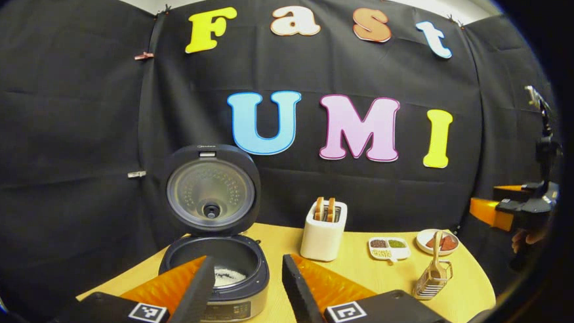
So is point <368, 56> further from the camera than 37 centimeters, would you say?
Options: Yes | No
Yes
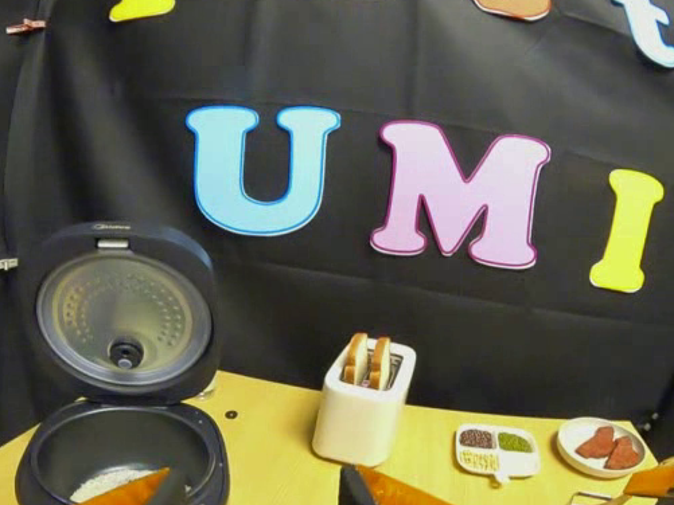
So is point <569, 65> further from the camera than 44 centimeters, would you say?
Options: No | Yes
Yes
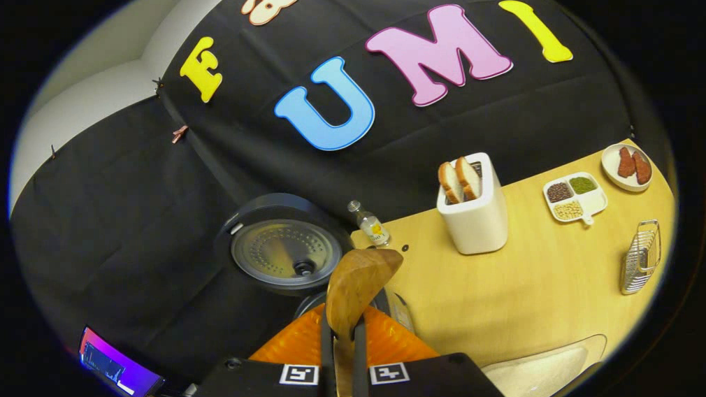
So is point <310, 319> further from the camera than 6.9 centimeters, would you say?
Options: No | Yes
Yes
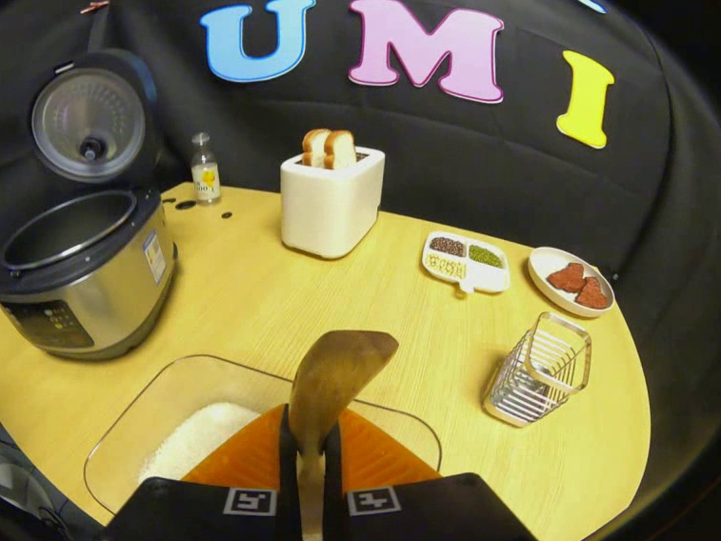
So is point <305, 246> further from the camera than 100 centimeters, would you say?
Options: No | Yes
No
